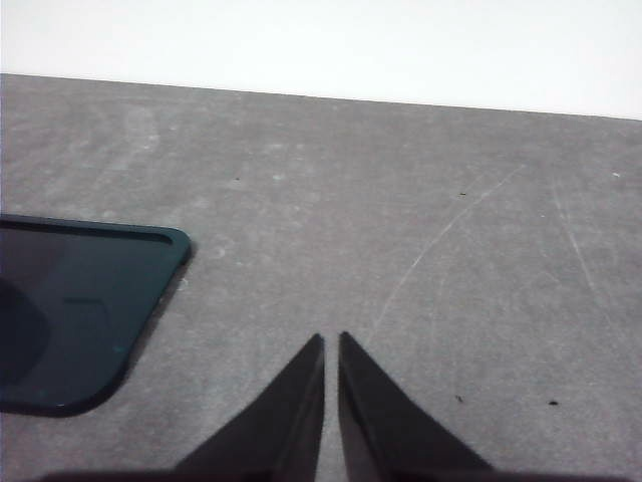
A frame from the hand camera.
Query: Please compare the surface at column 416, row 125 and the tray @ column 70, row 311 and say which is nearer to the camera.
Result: The tray @ column 70, row 311 is closer.
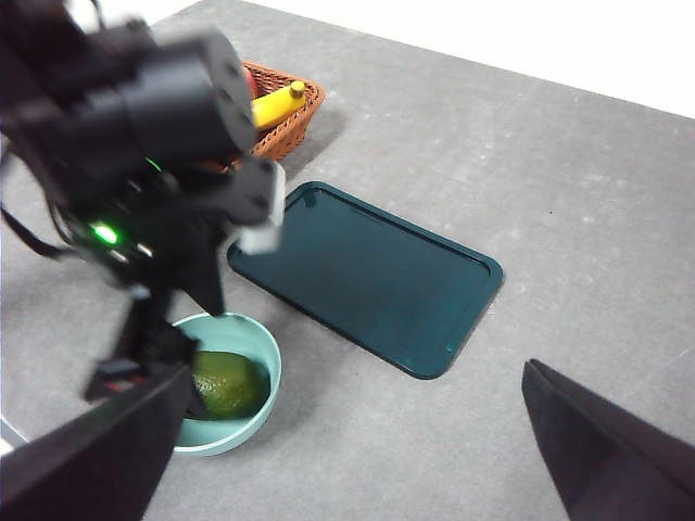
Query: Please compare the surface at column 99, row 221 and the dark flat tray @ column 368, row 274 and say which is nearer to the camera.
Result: The surface at column 99, row 221 is closer.
